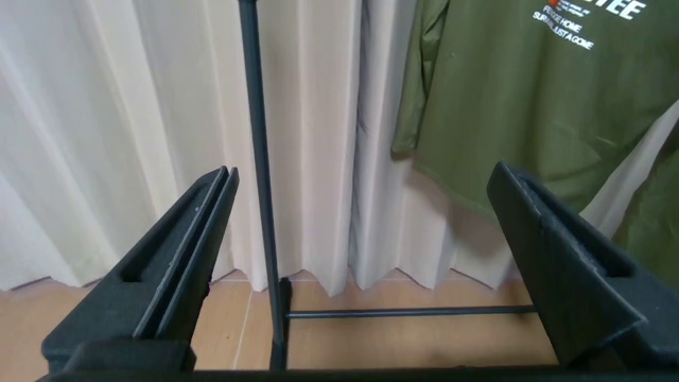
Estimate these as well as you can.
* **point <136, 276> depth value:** 10.0 centimeters
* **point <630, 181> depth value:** 47.3 centimeters
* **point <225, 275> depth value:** 99.3 centimeters
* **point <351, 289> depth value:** 97.3 centimeters
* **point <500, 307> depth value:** 92.6 centimeters
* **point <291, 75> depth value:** 68.6 centimeters
